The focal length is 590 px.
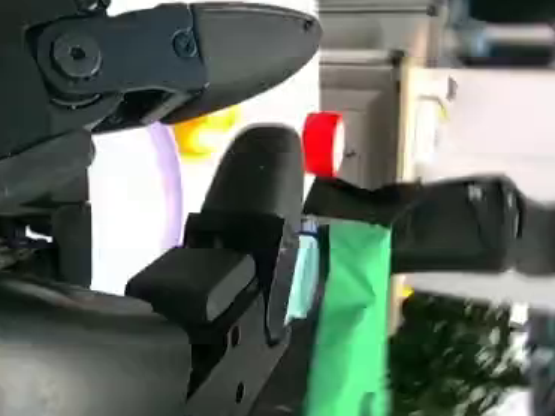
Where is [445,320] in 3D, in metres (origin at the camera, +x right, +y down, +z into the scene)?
(1.134, 0.777, 4.205)

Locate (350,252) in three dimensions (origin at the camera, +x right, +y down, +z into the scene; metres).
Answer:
(0.141, 0.087, 1.192)

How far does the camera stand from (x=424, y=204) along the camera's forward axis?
5.006ft

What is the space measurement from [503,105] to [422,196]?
685 mm

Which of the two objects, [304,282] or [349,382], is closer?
[304,282]

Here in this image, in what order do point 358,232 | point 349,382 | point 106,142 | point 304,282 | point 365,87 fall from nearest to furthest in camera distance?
1. point 106,142
2. point 304,282
3. point 349,382
4. point 358,232
5. point 365,87

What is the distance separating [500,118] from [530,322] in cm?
308.2

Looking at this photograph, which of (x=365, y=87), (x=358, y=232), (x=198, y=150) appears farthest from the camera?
(x=365, y=87)

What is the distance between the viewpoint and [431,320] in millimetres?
4203

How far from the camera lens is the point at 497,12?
224.6 cm

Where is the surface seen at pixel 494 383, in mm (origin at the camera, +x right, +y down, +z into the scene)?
(1434, 1178, 4128)

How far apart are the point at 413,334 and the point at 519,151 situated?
2337mm

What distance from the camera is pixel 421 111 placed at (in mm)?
1846

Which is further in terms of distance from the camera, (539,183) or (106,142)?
(539,183)

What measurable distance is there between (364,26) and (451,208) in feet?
2.446

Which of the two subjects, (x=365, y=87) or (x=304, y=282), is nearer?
(x=304, y=282)

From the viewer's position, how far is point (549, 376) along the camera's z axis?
471.4 centimetres

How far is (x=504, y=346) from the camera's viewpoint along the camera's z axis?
4.203 meters

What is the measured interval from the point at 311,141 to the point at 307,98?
64 millimetres

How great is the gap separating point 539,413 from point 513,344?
2.747 feet

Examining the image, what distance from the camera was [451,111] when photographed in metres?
2.076

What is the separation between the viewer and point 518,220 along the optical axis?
4.726ft

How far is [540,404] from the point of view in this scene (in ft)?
15.489
